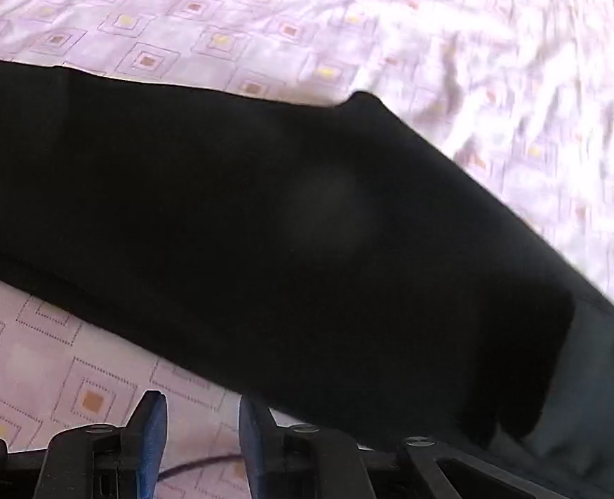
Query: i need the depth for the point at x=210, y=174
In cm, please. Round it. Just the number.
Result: 30
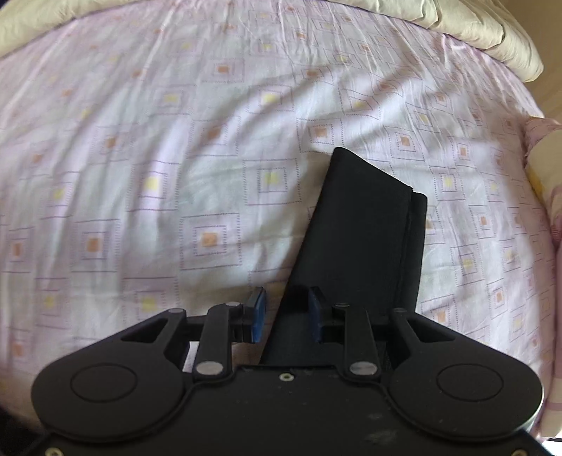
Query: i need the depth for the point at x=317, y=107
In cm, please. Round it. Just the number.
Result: 20
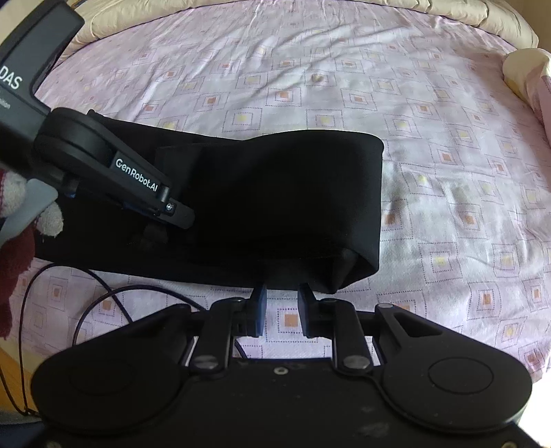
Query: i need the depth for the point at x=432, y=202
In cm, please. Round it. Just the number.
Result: 19
